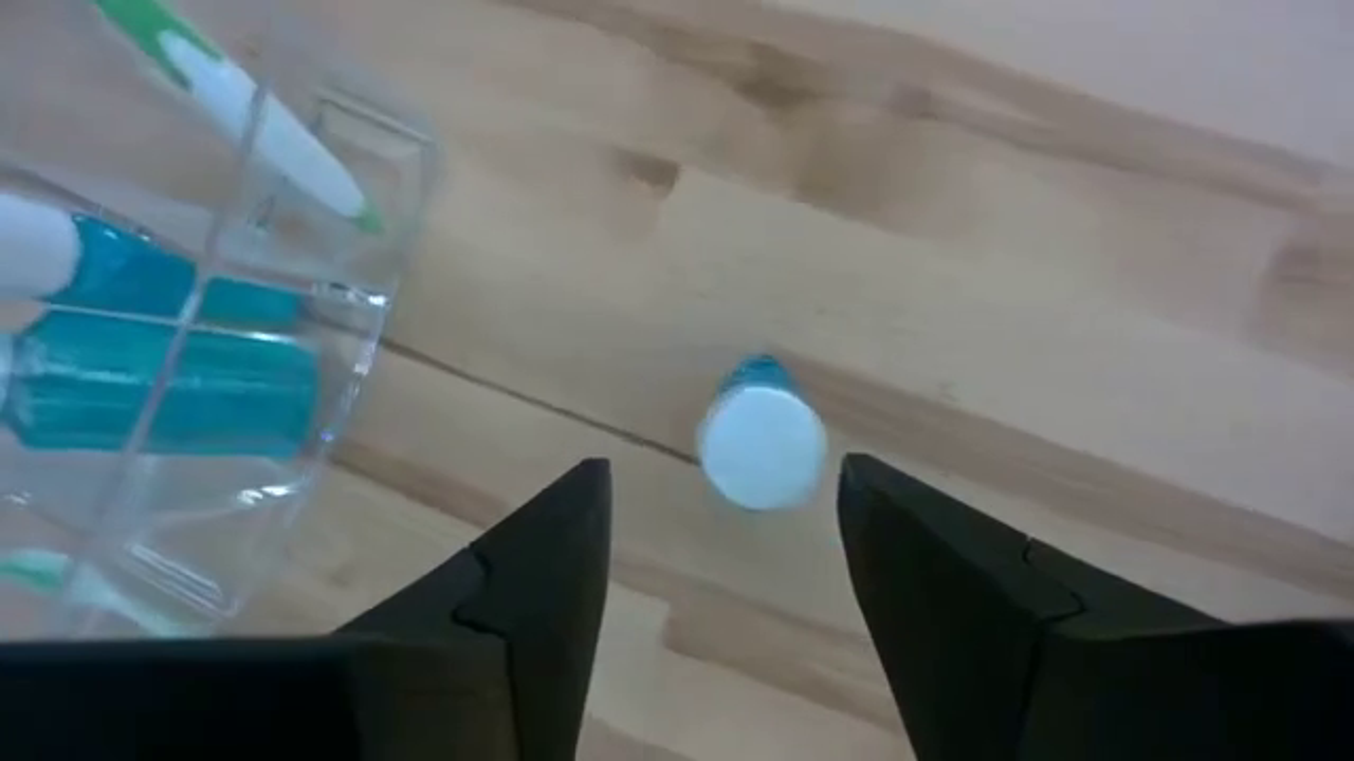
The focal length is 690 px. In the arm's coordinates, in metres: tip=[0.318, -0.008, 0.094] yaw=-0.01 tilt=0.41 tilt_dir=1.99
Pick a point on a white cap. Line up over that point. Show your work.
White cap: pixel (758, 442)
Spot straight below the gripper: (748, 478)
Offset right in the picture ≈ 0.002 m
Offset up in the picture ≈ 0.006 m
Picture right, in the arm's axes = (cos(yaw), sin(yaw)) = (cos(-0.01), sin(-0.01)) = (1.000, -0.010)
Picture up, in the arm's axes = (-sin(yaw), cos(yaw)) = (0.010, 1.000)
Move = offset right × picture right + offset up × picture up = 0.002 × (1.000, -0.010) + 0.006 × (0.010, 1.000) = (0.002, 0.006) m
Target = tip + move = (0.318, -0.008) + (0.002, 0.006) = (0.320, -0.002) m
Length of the move = √(0.002² + 0.006²) = 0.006 m
Lined up to begin with (within 0.02 m)? 0.006 < 0.02, so yes
